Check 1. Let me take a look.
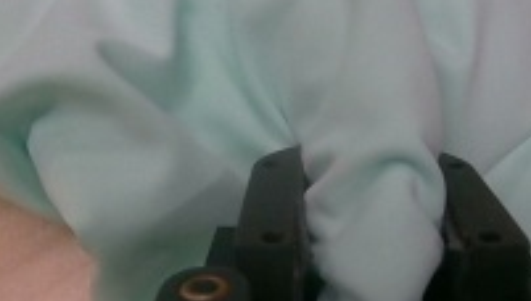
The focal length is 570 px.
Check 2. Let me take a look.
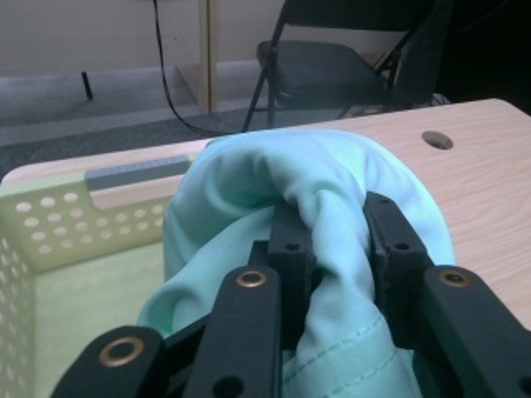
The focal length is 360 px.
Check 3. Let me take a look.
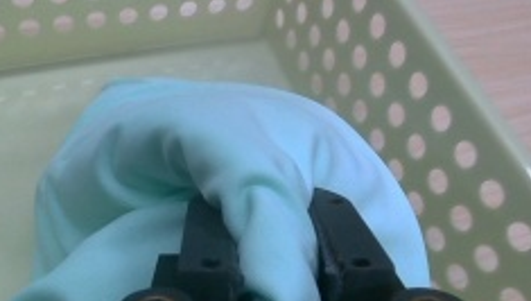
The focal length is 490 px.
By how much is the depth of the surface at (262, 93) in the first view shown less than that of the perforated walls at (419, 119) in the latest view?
72 mm
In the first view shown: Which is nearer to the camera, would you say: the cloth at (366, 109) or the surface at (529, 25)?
the cloth at (366, 109)
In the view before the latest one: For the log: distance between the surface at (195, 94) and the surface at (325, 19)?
887 mm
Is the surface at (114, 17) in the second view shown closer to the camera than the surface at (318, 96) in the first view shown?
no
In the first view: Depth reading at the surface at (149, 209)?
96 mm
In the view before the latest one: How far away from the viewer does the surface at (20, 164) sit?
1338 mm
